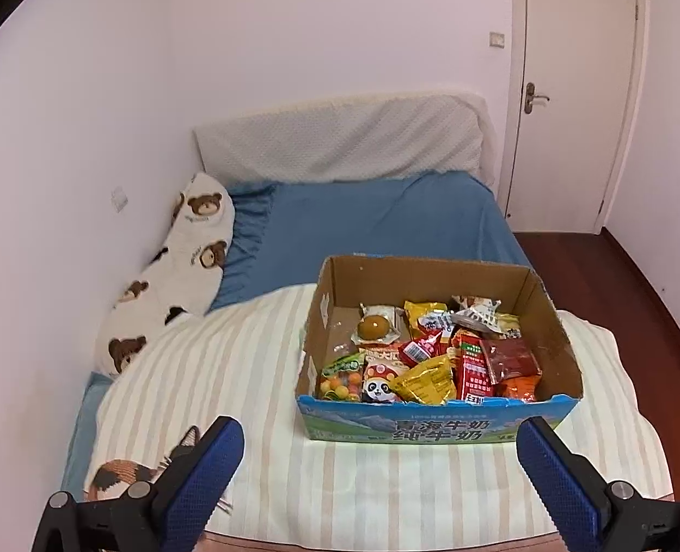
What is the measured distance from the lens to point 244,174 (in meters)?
1.753

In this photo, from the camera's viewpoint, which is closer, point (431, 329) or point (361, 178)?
point (431, 329)

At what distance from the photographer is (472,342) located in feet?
1.382

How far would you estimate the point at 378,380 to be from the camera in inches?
16.55

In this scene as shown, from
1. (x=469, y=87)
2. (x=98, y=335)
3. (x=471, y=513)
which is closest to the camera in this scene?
(x=471, y=513)

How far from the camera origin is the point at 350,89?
60.33 inches

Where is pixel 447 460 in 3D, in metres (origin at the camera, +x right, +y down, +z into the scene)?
(0.132, 0.231, 0.358)

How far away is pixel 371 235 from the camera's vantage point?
1.336 m

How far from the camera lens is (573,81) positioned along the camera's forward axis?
130.5 centimetres

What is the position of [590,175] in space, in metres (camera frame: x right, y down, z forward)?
(1.600, -0.726, 1.665)

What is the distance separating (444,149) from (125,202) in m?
1.532

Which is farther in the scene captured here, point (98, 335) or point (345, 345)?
point (98, 335)

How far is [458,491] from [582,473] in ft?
1.155

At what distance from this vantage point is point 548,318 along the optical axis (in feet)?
1.357

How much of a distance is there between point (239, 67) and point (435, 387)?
174.8 cm

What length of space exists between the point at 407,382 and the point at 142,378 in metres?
0.442

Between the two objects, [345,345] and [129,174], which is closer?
[345,345]

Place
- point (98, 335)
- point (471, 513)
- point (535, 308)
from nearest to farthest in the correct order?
point (471, 513)
point (535, 308)
point (98, 335)

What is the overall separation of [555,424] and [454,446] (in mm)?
137

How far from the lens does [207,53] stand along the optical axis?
1367 mm

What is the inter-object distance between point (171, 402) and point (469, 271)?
1.678ft

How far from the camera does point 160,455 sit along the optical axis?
385 mm

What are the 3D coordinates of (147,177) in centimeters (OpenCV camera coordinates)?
(-86.5, -45.8, 127.2)
